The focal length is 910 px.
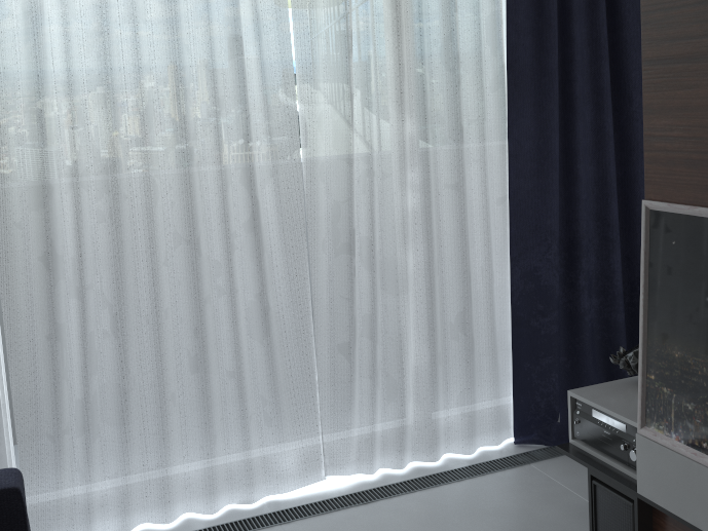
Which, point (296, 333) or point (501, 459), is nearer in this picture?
point (296, 333)

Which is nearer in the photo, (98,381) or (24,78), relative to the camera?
(24,78)

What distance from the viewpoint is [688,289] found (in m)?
2.49

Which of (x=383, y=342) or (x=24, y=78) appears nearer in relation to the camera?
(x=24, y=78)

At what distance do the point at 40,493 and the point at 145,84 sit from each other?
1.50 meters

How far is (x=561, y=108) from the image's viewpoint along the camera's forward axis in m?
3.89

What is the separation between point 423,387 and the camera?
3820mm

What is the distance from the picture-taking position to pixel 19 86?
310 cm

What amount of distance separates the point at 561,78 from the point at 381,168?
919mm

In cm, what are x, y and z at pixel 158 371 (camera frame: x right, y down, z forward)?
(-72, 39, 338)

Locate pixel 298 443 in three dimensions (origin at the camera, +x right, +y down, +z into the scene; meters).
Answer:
(-0.22, 0.70, 3.65)

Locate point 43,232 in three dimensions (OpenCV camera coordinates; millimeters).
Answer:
(-1059, -114, 3122)

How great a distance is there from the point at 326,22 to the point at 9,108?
1200 millimetres

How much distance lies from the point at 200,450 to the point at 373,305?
2.83 feet

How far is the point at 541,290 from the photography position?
3.92 meters

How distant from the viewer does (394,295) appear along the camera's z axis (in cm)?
370

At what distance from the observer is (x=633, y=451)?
284cm

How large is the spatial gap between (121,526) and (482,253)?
177 cm

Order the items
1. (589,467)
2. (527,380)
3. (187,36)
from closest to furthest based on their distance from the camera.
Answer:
1. (589,467)
2. (187,36)
3. (527,380)

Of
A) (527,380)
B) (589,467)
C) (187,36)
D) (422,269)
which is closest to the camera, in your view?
(589,467)

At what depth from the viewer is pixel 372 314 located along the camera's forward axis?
3.66m

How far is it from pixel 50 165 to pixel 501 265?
1882 millimetres

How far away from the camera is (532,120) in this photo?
3814 mm
